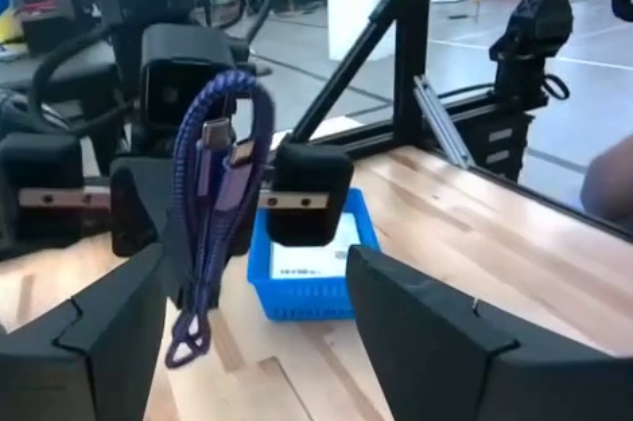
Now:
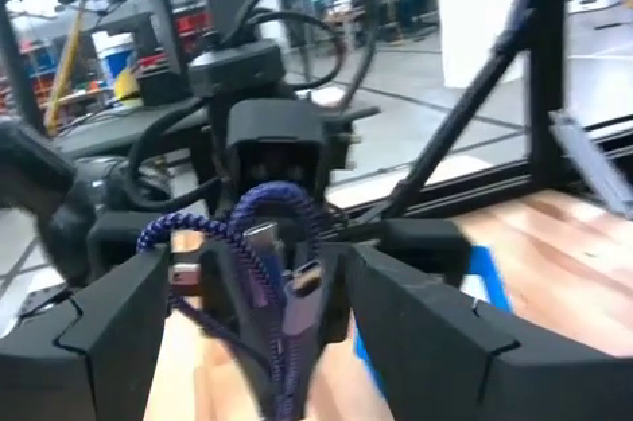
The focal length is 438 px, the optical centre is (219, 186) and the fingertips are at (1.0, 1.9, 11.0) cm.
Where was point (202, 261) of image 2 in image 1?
[113, 181]
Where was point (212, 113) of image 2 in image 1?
[116, 44]
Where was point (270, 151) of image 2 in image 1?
[182, 74]
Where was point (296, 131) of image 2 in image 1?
[209, 54]
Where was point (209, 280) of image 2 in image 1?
[121, 198]
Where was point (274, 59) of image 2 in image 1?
out of view
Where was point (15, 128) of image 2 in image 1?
out of view
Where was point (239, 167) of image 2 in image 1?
[146, 92]
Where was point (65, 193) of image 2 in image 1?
out of view
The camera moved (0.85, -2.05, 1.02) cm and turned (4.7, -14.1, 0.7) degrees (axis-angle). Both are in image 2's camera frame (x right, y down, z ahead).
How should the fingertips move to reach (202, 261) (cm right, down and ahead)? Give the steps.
In image 1: (113, 181)
Lens distortion: small
With the camera's turn undone = (113, 181) rotated by (-4.7, 14.1, -0.7) degrees = (223, 217)
Parallax in y = 217 - 261 = -44 px
Pixels from centre = 217 - 186 = 31 px
Depth = (focal length · move down - pixels from centre · move ahead) / parallax = (438 · (-2.05) - 31 · 1.02) / (-44) = (-897.9 - 31.62) / (-44) = -929.52 / (-44) = 21.1 cm
Right of the camera = (x - centre x) · depth / focal length = (202 - 219) · 21.1 / 438 = -0.8 cm
Down from the camera = (y - centre y) · depth / focal length = (261 - 186) · 21.1 / 438 = 3.6 cm
Offset = (right, down, depth) - fingertips = (-0.8, 3.6, 21.1) - (1.0, 1.9, 11.0) = (-1.8, 1.7, 10.1) cm
Between the fingers? no
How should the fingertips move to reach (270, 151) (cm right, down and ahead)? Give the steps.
In image 1: (182, 74)
Lens distortion: small
With the camera's turn undone = (182, 74) rotated by (-4.7, 14.1, -0.7) degrees = (289, 111)
Parallax in y = 111 - 151 = -40 px
Pixels from centre = 111 - 186 = -75 px
Depth = (focal length · move down - pixels from centre · move ahead) / parallax = (438 · (-2.05) - (-75) · 1.02) / (-40) = (-897.9 - (-76.5)) / (-40) = -821.4 / (-40) = 20.5 cm
Right of the camera = (x - centre x) · depth / focal length = (270 - 219) · 20.5 / 438 = 2.4 cm
Down from the camera = (y - centre y) · depth / focal length = (151 - 186) · 20.5 / 438 = -1.6 cm
Offset = (right, down, depth) - fingertips = (2.4, -1.6, 20.5) - (1.0, 1.9, 11.0) = (1.4, -3.5, 9.5) cm
Between the fingers? no
